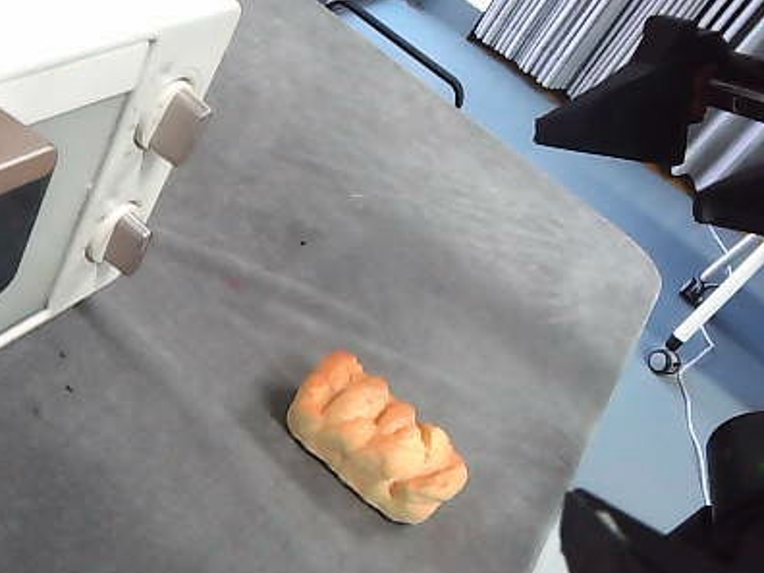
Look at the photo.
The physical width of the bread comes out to 5.6 centimeters.
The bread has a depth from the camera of 47.6 centimeters.
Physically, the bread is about 10.2 centimeters in length.
